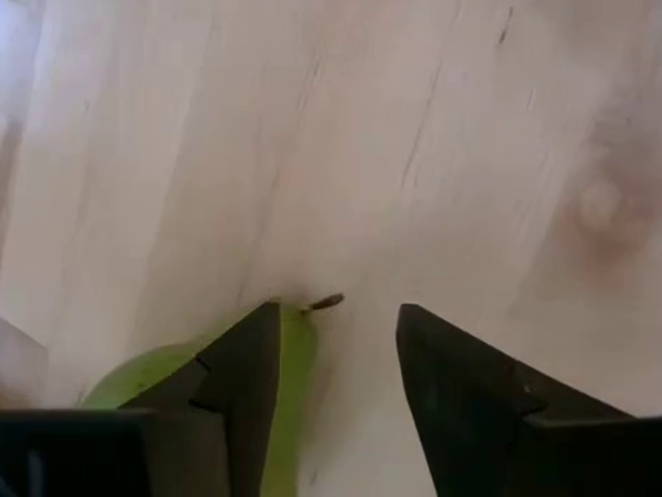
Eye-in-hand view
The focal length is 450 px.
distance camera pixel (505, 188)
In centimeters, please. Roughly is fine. Somewhere near 15 cm.
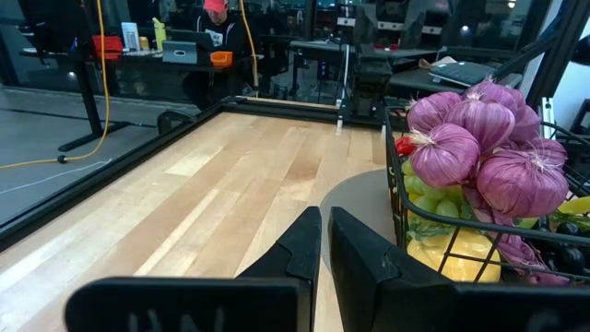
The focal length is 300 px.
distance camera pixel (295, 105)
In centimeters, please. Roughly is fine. Somewhere near 91 cm.
